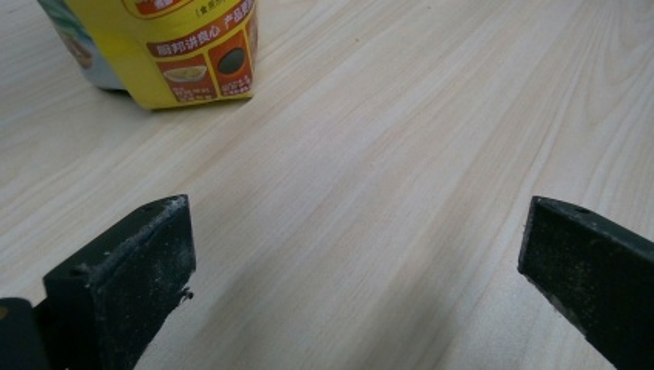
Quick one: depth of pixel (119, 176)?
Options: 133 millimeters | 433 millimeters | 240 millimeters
133 millimeters
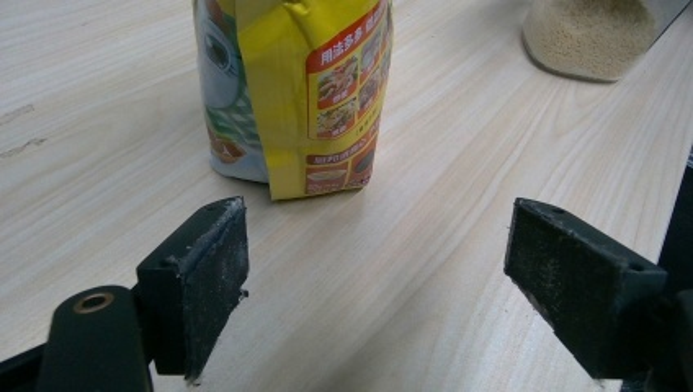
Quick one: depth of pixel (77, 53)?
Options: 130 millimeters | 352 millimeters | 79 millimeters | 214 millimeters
214 millimeters
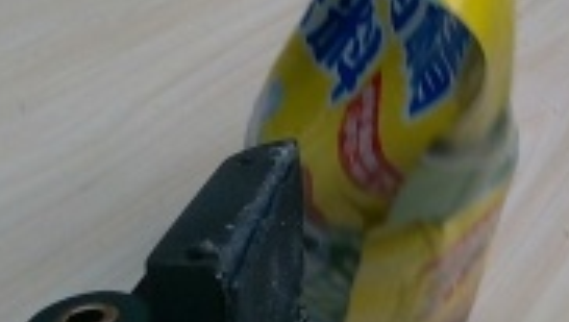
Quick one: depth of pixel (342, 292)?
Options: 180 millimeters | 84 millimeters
180 millimeters
